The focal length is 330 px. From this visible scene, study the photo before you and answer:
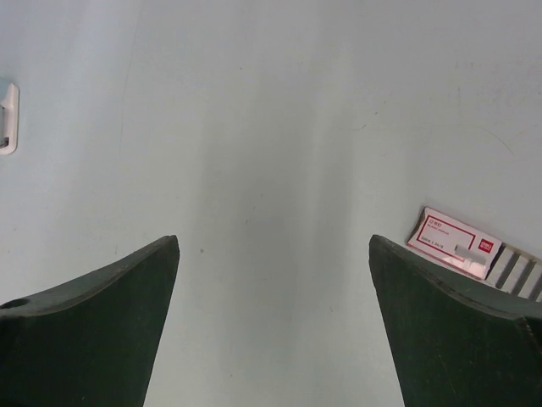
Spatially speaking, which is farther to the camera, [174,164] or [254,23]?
[254,23]

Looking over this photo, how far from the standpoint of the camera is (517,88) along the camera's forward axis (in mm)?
327

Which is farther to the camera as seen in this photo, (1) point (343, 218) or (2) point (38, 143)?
(2) point (38, 143)

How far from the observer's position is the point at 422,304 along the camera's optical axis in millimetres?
96

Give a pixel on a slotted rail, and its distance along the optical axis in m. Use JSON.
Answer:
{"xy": [517, 271], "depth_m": 0.285}

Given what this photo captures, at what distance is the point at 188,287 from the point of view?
34.8cm

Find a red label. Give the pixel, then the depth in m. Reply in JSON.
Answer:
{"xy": [450, 242], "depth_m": 0.293}

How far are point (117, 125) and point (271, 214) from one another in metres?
0.242

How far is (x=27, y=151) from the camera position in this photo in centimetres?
44.6

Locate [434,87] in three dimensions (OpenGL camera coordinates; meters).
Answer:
(0.170, 0.125, -0.345)

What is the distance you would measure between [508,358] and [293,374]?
0.278 metres

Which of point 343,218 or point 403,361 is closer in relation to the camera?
point 403,361

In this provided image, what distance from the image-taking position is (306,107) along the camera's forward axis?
1.214ft

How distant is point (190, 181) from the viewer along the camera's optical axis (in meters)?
0.378

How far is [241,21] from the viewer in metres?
0.428

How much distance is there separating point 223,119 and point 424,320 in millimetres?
341

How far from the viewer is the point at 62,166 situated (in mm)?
426

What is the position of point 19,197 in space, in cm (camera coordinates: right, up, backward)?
(-33.1, 1.1, -42.7)

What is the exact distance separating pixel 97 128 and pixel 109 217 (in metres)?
0.127
